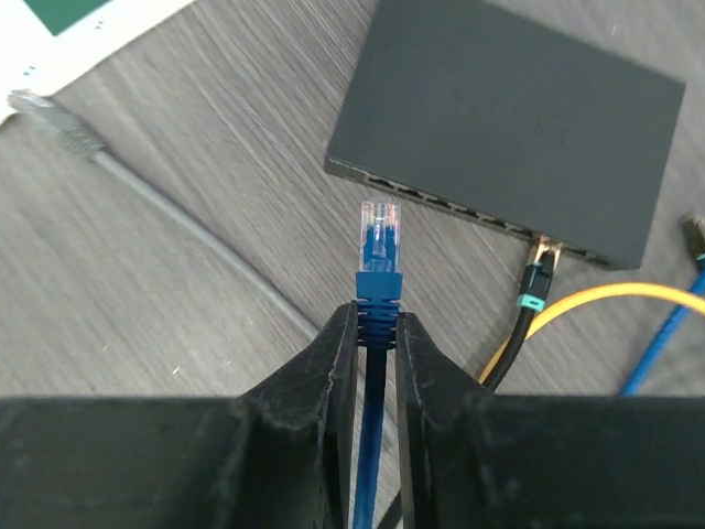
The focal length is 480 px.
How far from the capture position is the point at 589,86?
0.733 feet

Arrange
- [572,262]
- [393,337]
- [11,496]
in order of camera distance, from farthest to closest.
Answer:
[572,262] > [393,337] > [11,496]

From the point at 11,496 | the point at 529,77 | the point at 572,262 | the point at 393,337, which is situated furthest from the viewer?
the point at 572,262

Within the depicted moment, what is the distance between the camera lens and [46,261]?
22.5 centimetres

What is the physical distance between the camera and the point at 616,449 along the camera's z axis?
0.031 metres

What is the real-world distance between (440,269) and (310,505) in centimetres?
18.3

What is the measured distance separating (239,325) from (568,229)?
161 mm

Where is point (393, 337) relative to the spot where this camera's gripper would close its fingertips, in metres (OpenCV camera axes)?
(0.004, 0.003, -0.017)

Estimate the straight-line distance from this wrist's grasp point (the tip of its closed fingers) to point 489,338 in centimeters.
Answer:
10.8

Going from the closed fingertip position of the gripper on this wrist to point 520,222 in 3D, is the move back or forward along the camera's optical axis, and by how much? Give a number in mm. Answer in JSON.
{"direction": "forward", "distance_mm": 66}

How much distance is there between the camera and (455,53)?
0.220 meters

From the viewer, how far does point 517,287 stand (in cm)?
23.9

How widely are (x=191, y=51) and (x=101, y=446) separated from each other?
242 millimetres

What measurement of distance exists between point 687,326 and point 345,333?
22.4cm

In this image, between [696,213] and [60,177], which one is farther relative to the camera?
[696,213]

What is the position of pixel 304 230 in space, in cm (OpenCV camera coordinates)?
(-2.3, -1.6, 23.4)

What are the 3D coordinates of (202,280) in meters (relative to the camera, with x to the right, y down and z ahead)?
(-0.070, 0.007, 0.229)

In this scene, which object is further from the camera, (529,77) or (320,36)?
(320,36)

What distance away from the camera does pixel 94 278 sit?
226 mm

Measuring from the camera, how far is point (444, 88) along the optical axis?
0.714ft

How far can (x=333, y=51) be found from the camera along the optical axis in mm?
242

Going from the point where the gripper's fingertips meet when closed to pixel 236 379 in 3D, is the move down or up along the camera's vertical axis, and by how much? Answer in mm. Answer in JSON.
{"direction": "down", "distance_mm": 36}

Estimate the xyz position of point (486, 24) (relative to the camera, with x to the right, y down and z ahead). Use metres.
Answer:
(0.064, -0.114, 0.222)

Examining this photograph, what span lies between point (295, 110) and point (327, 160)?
4.2cm

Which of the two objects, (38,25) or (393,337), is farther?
(38,25)

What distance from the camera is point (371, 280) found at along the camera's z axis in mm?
134

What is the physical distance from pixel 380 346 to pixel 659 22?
26.3 cm
